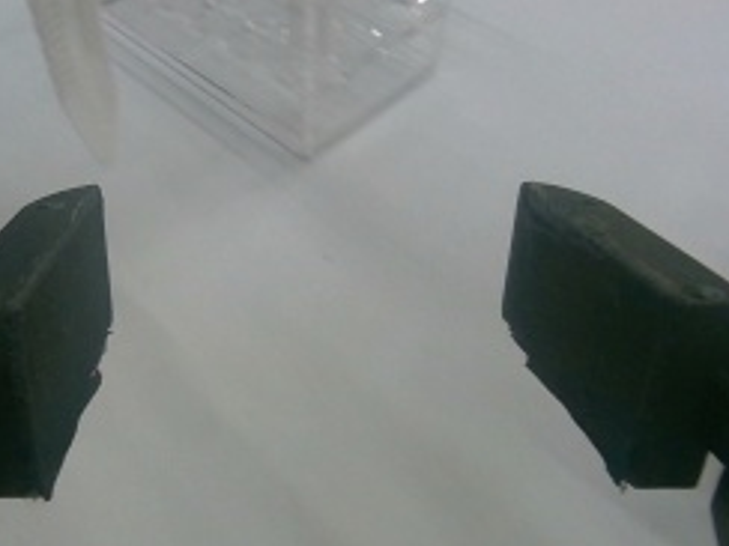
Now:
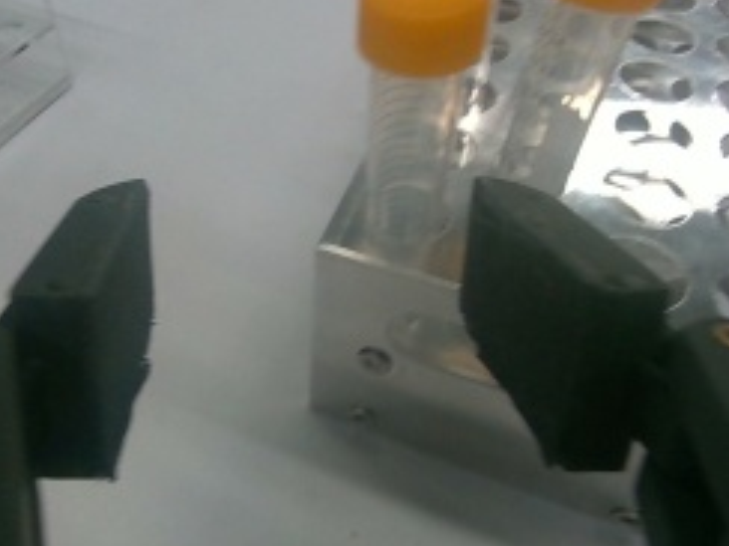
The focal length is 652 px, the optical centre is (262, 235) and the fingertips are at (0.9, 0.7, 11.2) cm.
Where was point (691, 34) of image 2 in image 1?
out of view
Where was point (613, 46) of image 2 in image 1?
out of view
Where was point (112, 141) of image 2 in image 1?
[465, 136]
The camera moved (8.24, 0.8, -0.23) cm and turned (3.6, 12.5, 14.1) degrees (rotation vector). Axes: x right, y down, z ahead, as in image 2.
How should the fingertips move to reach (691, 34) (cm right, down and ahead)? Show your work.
In image 1: out of view, so can't triangulate
Estimated depth ≈ 18.5 cm
Right of the camera ≈ 12.3 cm
Down from the camera ≈ -5.8 cm
From the fingertips = (right, down, depth) − fingertips = (12.3, -5.8, 18.5) − (0.9, 0.7, 11.2) = (11.4, -6.5, 7.3) cm
Between the fingers? no
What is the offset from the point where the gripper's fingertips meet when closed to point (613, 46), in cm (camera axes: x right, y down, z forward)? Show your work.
In image 1: out of view, so can't triangulate
Estimated depth ≈ 12.0 cm
Right of the camera = (x − centre x) × depth / focal length = (613 − 262) × 12.0 / 652 = 6.5 cm
Down from the camera = (y − centre y) × depth / focal length = (46 − 235) × 12.0 / 652 = -3.5 cm
From the fingertips = (right, down, depth) − fingertips = (6.5, -3.5, 12.0) − (0.9, 0.7, 11.2) = (5.6, -4.2, 0.8) cm
Between the fingers? no
